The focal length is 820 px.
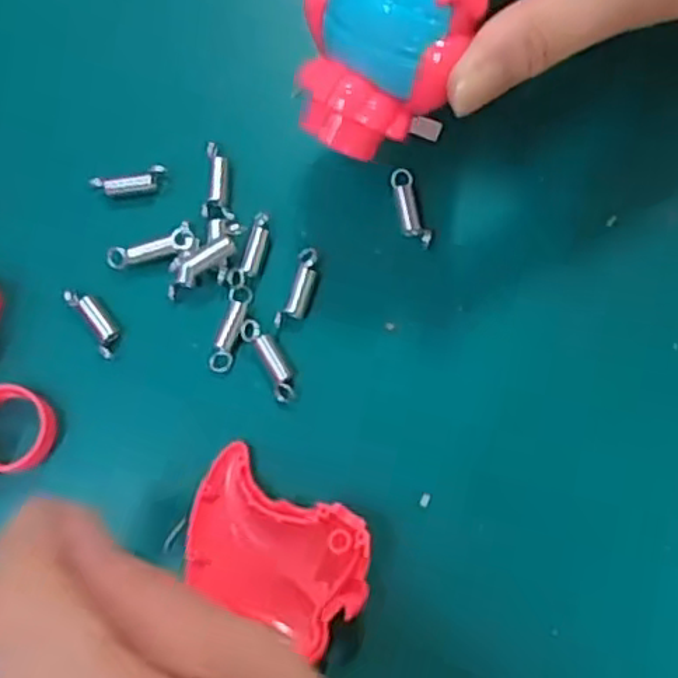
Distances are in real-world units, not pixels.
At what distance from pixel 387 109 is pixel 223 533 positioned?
0.13 metres

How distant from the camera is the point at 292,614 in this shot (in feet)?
0.78

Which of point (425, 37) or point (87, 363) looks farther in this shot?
point (87, 363)

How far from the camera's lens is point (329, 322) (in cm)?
26.6

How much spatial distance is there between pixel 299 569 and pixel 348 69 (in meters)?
0.14

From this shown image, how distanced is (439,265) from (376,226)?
0.082ft

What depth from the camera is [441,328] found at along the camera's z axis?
26.4 cm

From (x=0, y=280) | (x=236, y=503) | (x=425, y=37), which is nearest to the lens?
(x=425, y=37)

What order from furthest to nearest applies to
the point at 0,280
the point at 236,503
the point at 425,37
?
the point at 0,280 > the point at 236,503 > the point at 425,37

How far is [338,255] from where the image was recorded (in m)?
0.27

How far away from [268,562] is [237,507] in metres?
0.02

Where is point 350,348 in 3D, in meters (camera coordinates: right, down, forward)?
(0.004, 0.003, 0.264)

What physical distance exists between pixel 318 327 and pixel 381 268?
1.13 inches

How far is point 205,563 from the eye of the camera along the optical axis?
0.800ft

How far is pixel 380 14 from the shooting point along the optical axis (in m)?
0.21

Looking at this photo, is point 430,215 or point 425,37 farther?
point 430,215

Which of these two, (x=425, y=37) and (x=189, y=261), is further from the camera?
(x=189, y=261)

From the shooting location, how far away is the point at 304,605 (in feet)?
0.79

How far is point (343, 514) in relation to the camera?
0.23 m

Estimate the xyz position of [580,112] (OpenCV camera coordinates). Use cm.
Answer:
(8.2, -7.7, 27.3)

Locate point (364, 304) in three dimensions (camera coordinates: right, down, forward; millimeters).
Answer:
(9, -11, 267)

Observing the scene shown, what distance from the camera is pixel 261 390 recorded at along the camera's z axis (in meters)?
0.26
